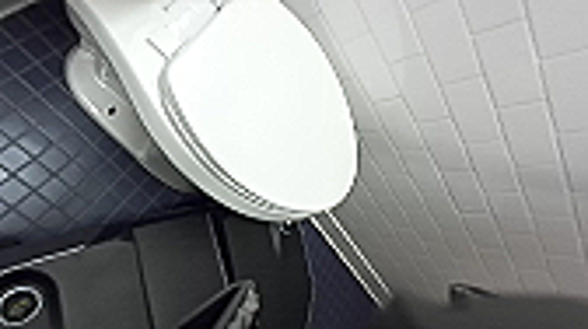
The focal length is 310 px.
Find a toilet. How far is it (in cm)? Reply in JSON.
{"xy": [204, 82], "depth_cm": 50.2}
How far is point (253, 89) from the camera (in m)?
0.56
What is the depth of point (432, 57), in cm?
58.7
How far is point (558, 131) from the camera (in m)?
0.57
